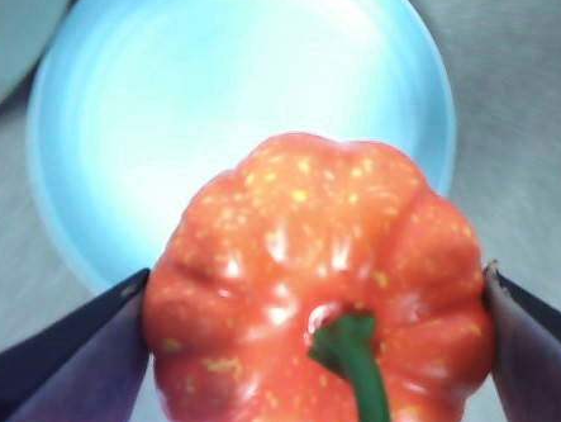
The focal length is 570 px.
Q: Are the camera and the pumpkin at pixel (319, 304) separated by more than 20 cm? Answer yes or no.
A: no
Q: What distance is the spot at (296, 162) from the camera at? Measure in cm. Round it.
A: 12
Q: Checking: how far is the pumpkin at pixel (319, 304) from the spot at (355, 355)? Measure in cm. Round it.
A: 2
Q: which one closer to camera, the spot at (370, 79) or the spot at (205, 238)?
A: spot at (205, 238)
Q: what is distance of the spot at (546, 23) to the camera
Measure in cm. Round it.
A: 29
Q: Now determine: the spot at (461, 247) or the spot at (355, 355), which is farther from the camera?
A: spot at (461, 247)
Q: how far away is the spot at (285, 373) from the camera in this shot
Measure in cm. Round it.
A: 11
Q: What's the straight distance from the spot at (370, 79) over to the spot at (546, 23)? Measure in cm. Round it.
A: 10
